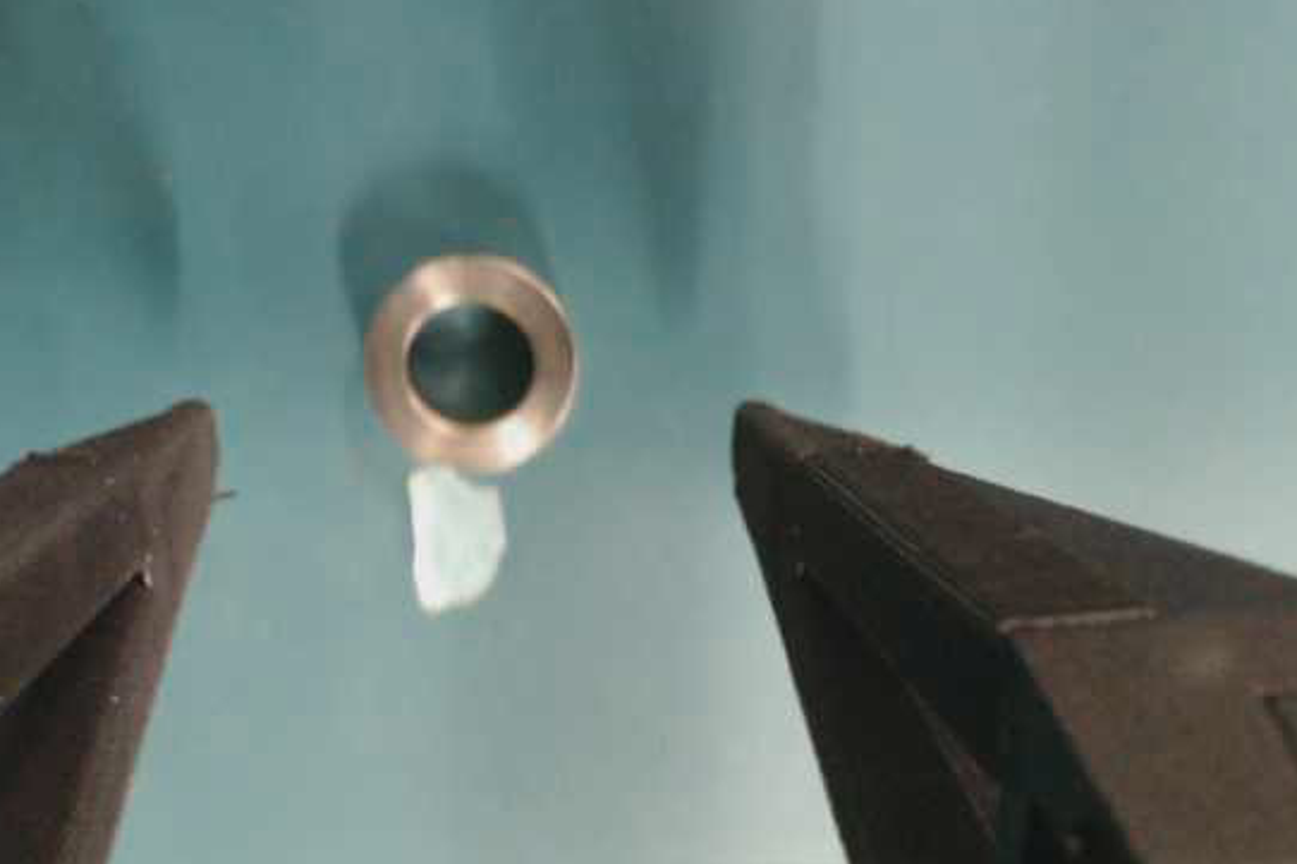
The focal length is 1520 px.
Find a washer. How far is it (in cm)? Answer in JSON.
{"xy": [472, 364], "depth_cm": 17.4}
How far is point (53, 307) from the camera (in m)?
0.18
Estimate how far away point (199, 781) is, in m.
0.19
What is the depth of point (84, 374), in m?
0.18
